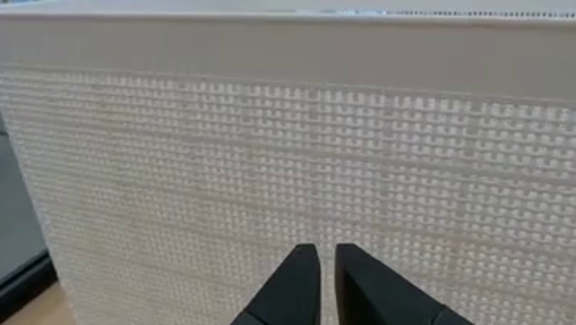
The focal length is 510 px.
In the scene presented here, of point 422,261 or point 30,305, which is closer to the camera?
point 422,261

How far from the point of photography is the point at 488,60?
15.3 centimetres

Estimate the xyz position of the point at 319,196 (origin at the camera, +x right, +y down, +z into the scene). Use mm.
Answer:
(12, 13, 196)

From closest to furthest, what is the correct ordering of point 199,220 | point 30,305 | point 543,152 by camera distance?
point 543,152 < point 199,220 < point 30,305

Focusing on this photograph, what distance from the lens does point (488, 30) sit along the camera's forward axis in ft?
0.491

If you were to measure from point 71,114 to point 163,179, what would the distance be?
0.051m

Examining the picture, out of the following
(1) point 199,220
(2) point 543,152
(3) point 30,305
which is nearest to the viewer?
(2) point 543,152

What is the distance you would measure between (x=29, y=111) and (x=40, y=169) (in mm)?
32

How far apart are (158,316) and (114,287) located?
0.029 m

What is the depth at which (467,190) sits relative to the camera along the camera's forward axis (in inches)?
6.81

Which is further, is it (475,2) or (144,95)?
(475,2)

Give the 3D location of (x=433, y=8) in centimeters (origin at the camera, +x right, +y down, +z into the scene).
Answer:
(11.3, -12.0, 40.2)

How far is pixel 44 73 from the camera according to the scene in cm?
22.0

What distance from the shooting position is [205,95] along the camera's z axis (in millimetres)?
195

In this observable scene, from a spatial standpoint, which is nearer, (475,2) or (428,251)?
(428,251)

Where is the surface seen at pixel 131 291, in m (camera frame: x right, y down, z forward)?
(-0.082, 0.067, 0.264)

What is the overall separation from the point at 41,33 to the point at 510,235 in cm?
19.9

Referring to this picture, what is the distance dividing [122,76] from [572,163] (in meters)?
0.165

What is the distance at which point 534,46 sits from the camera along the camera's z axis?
0.148m

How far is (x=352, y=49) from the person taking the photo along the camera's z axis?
16.6 cm

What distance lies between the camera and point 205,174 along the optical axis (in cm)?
21.2

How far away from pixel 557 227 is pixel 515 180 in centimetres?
2.1

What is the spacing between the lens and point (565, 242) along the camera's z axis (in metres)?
0.169
